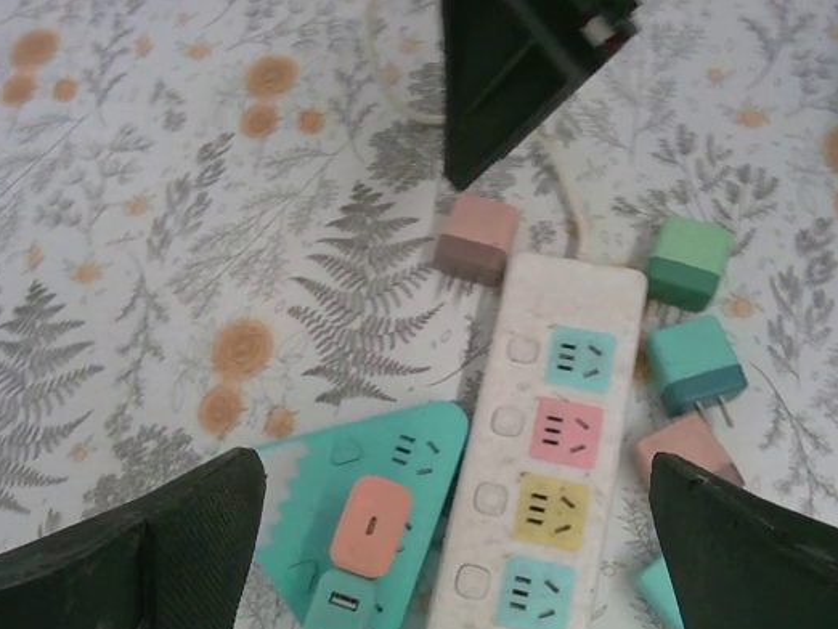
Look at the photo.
With respect to the strip, the teal adapter is positioned to the left in the frame.
The pink plug, as compared with the strip, is found further to the left in the image.
The vertical direction in the picture that takes the strip to the teal adapter is down.
In image terms, the vertical direction the pink plug must move to reach the strip is up.
